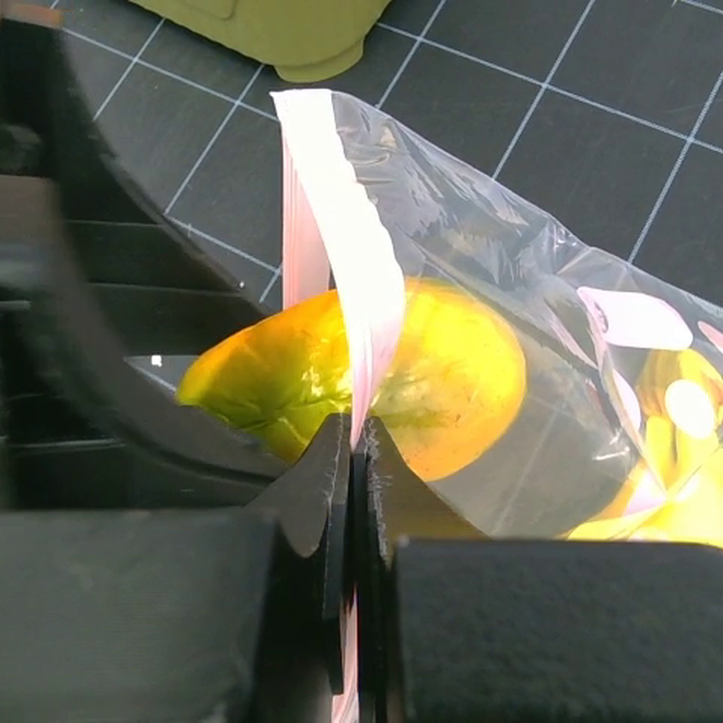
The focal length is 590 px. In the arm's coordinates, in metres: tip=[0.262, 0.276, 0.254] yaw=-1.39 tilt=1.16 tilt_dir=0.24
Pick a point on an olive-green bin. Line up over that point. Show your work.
Olive-green bin: at (312, 38)
Where the gripper would land: (411, 492)
Error right in the picture ≈ -0.059 m
Error up in the picture ≈ 0.301 m
Picture right, in the arm's axes = (cos(yaw), sin(yaw)) = (cos(-1.39), sin(-1.39)) = (0.180, -0.984)
Picture up, in the arm's axes = (-sin(yaw), cos(yaw)) = (0.984, 0.180)
Move = error right × picture right + error up × picture up = -0.059 × (0.180, -0.984) + 0.301 × (0.984, 0.180) = (0.286, 0.112) m
Target = tip + move = (0.262, 0.276) + (0.286, 0.112) = (0.548, 0.388) m
Distance to move = √(0.286² + 0.112²) = 0.307 m
Lined up before the move (within 0.02 m)? 0.307 ≥ 0.02, so no
